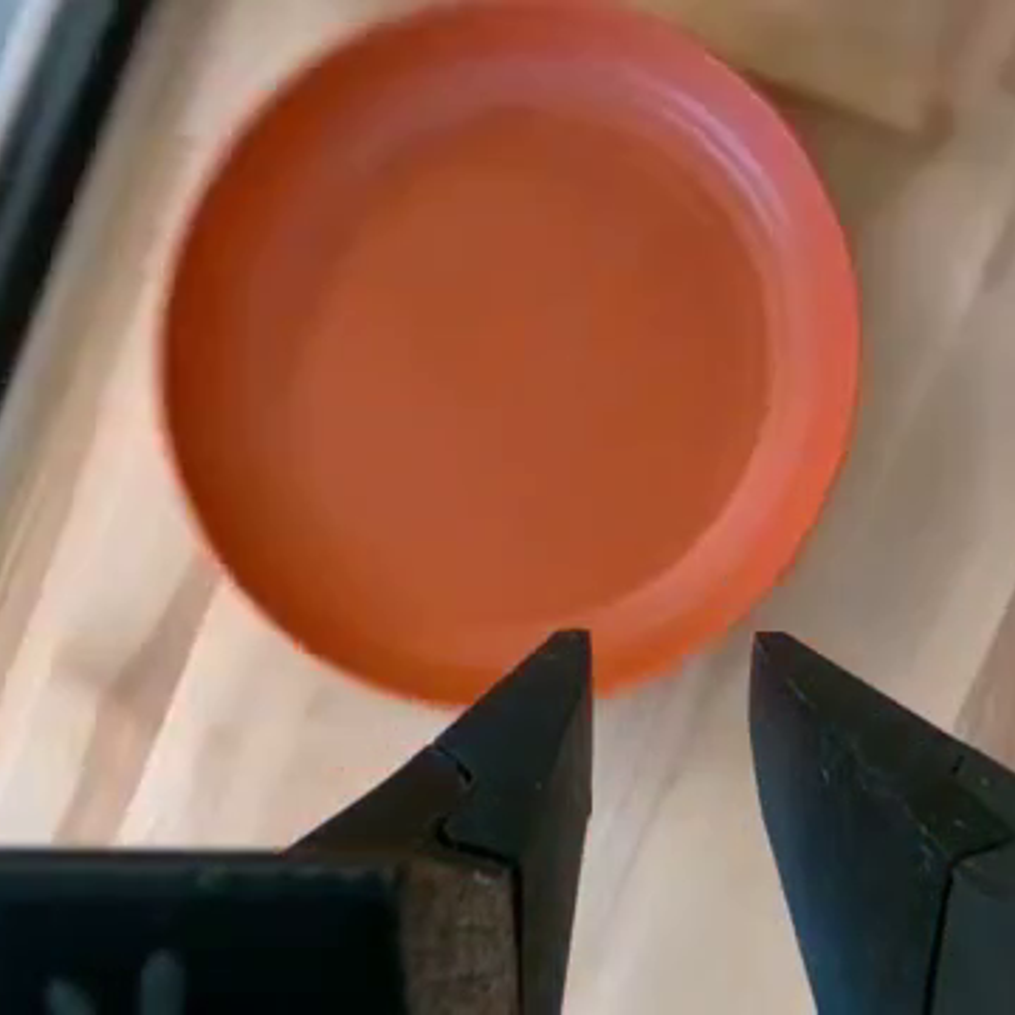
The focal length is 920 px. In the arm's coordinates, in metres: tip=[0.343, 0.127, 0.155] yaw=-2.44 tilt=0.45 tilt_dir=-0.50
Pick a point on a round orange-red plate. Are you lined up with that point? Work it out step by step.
Round orange-red plate: pixel (514, 300)
Spot straight below the gripper: (726, 619)
Error right in the picture ≈ -0.062 m
Error up in the picture ≈ 0.094 m
Picture right, in the arm's axes = (cos(yaw), sin(yaw)) = (cos(-2.44), sin(-2.44)) = (-0.764, -0.645)
Picture up, in the arm's axes = (-sin(yaw), cos(yaw)) = (0.645, -0.764)
Move = error right × picture right + error up × picture up = -0.062 × (-0.764, -0.645) + 0.094 × (0.645, -0.764) = (0.108, -0.032) m
New position = tip + move = (0.343, 0.127) + (0.108, -0.032) = (0.451, 0.095) m
Distance to move = √(0.108² + (-0.032)²) = 0.113 m
Lined up (within 0.02 m)? 0.113 ≥ 0.02, so no
